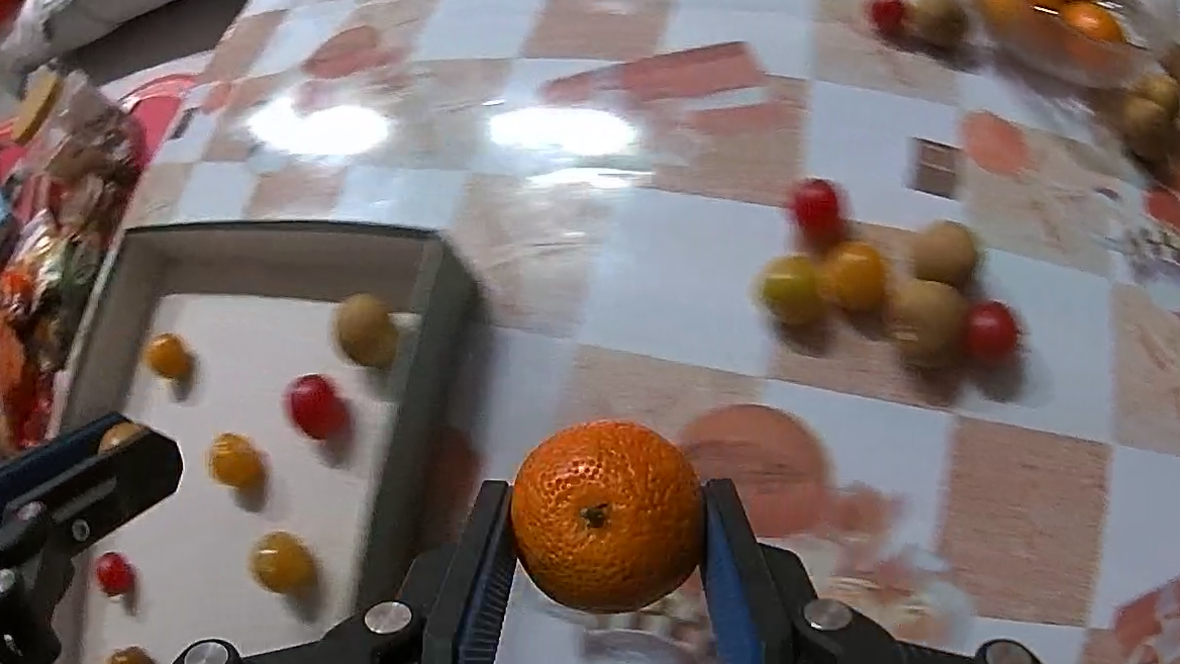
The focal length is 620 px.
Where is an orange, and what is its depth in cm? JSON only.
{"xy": [605, 499], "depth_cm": 10.1}
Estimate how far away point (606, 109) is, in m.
0.247
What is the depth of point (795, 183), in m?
0.218
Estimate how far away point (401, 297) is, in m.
0.235
